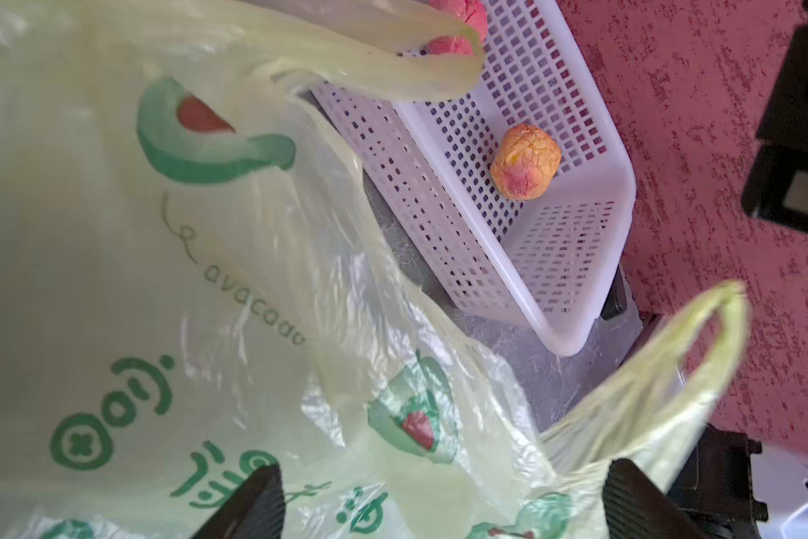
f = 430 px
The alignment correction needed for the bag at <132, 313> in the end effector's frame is 8.4 centimeters to the left and 2.0 centimeters up.
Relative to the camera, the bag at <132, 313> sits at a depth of 11.5 centimeters.
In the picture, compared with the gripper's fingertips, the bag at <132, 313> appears higher.
